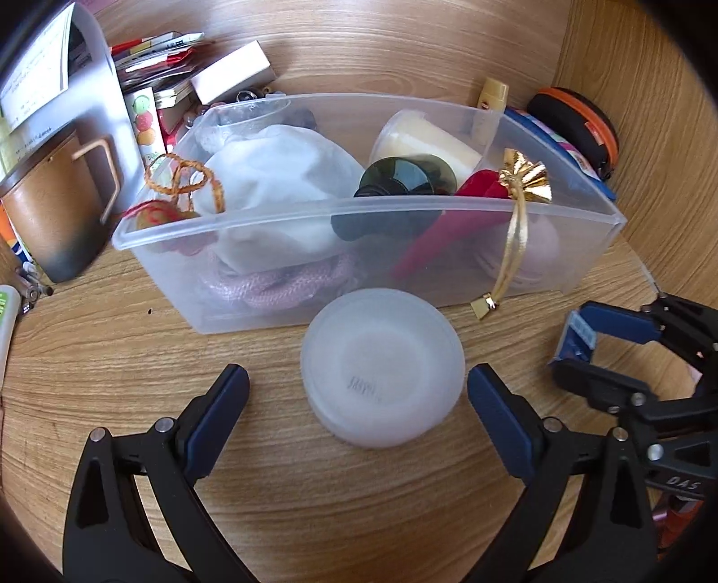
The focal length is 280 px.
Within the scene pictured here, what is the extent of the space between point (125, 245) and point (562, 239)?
19.1cm

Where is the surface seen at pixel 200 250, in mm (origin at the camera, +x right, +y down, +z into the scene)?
(-53, -13, 82)

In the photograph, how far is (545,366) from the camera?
132 millimetres

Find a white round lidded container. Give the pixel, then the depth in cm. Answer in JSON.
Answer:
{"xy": [381, 372], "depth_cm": 9.7}

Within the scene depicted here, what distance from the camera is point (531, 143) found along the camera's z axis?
171 millimetres

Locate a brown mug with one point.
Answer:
(54, 211)

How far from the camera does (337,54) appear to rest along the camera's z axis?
0.232 metres

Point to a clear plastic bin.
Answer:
(359, 202)

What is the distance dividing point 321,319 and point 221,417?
0.054m

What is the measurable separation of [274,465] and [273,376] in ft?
0.139

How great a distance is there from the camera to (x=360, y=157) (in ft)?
0.743

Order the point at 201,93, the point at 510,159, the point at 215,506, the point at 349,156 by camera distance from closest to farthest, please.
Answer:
the point at 215,506, the point at 510,159, the point at 349,156, the point at 201,93

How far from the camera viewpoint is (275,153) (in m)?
0.097

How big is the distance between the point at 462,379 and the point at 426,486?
0.051 metres

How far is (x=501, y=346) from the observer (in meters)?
0.139

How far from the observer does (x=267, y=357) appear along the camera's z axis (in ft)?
0.416

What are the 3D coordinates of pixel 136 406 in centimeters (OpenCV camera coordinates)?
(-11.5, 6.0, 9.8)

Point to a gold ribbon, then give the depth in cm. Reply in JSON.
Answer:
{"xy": [516, 233], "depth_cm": 8.5}

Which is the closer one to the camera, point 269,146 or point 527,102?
point 269,146

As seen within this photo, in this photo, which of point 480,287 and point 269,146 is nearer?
point 269,146

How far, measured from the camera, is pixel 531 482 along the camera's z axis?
0.152 ft
